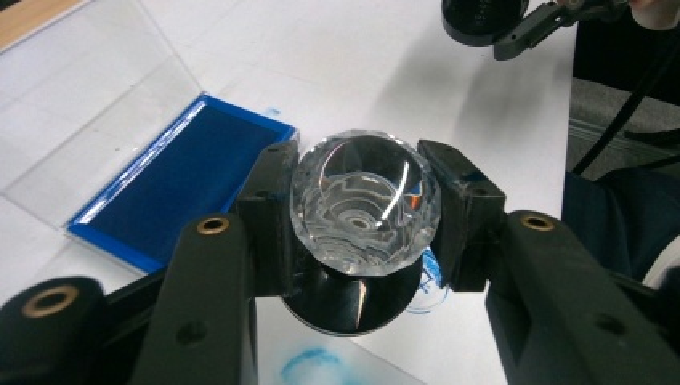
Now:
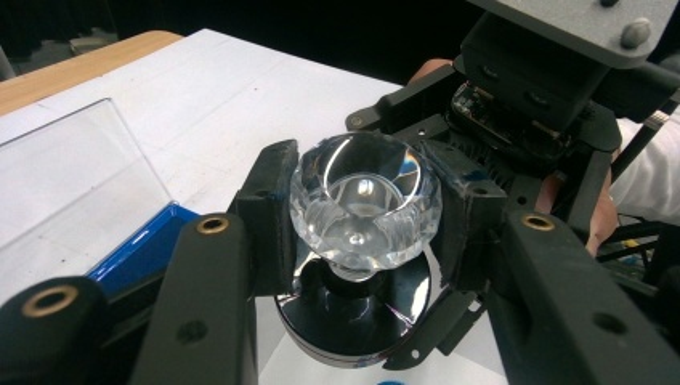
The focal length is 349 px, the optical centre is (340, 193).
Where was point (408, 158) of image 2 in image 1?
moved
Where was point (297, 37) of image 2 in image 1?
out of view
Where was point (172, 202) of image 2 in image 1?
[203, 93]
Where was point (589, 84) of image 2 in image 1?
out of view
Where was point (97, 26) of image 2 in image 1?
out of view
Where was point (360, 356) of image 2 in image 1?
moved
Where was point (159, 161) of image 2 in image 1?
[189, 57]
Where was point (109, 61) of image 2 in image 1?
out of view
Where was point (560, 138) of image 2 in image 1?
out of view
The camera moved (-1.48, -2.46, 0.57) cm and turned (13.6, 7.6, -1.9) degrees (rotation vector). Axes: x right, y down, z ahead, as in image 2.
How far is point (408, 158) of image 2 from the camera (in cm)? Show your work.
Same point in image 1: it moved, so can't triangulate
Estimated depth ≈ 9.5 cm
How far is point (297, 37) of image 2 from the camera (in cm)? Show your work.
Same point in image 1: out of view, so can't triangulate
Estimated depth ≈ 84.6 cm
